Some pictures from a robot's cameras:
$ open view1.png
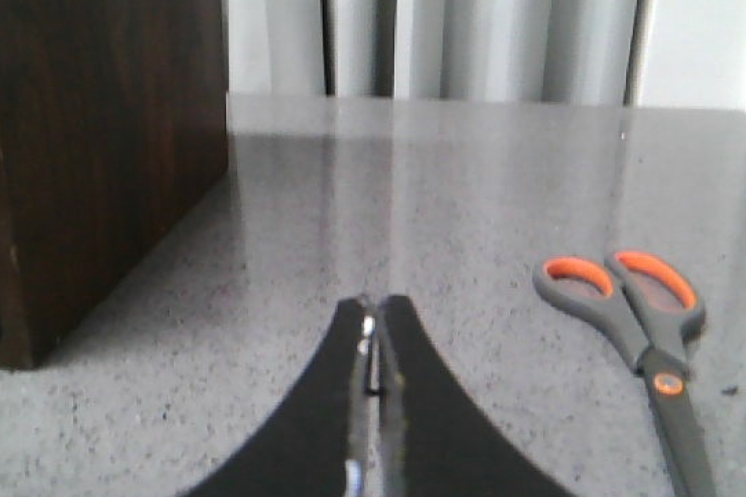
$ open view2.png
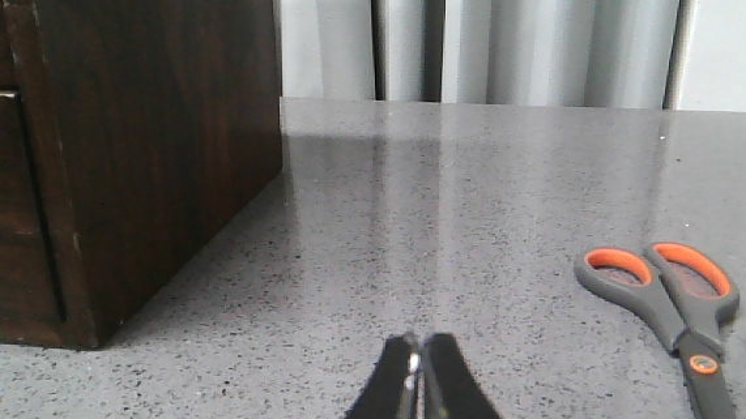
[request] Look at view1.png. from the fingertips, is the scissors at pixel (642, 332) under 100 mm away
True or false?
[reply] False.
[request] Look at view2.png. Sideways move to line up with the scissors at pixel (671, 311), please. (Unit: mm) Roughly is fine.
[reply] Right: 120 mm.
